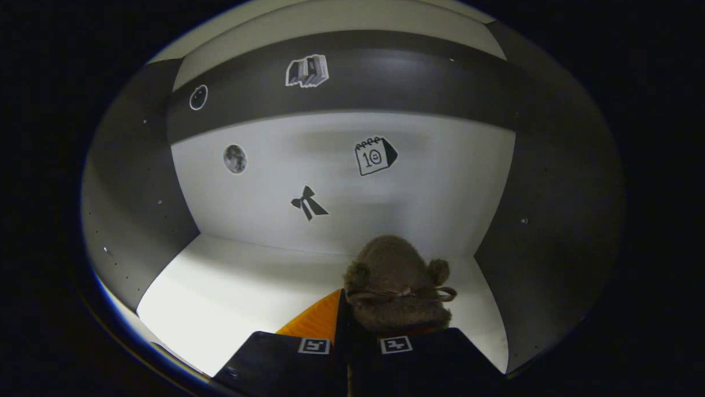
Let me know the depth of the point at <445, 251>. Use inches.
About 9.1in
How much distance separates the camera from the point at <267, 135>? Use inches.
About 7.0in
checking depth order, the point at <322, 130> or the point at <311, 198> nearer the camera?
The point at <322, 130>
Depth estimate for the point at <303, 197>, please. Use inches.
About 8.3in
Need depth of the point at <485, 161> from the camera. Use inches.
About 6.6in
